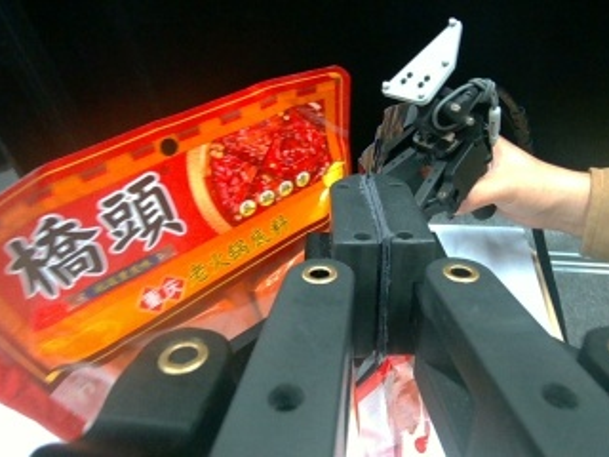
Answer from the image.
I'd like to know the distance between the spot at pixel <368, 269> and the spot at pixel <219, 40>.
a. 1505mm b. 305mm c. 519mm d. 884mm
d. 884mm
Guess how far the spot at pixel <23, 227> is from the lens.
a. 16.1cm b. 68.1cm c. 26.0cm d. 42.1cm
a. 16.1cm
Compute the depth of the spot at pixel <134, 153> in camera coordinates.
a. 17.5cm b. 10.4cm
a. 17.5cm
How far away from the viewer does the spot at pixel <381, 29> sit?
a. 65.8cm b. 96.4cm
a. 65.8cm
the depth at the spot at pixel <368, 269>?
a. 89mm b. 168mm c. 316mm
a. 89mm
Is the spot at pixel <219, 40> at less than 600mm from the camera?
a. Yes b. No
b. No
